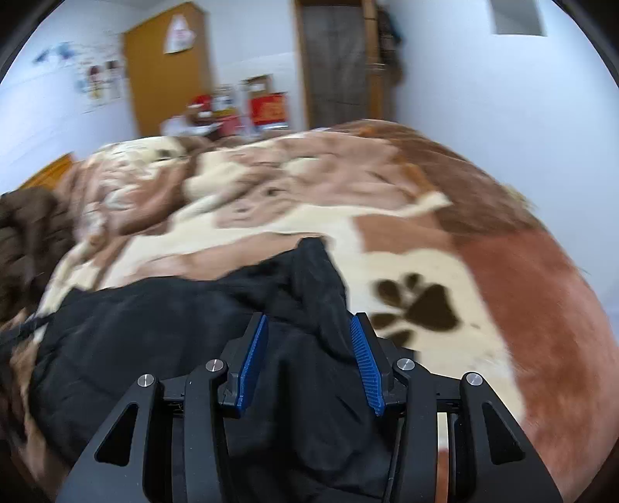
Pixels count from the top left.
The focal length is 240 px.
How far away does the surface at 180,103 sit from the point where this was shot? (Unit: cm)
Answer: 165.6 centimetres
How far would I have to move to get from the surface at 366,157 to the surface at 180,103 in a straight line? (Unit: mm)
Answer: 2081 millimetres
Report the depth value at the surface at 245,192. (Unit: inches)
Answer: 22.8 inches
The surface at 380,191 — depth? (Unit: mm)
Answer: 490 millimetres
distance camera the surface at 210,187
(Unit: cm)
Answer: 57.5 centimetres
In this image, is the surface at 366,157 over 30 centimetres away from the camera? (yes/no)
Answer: yes
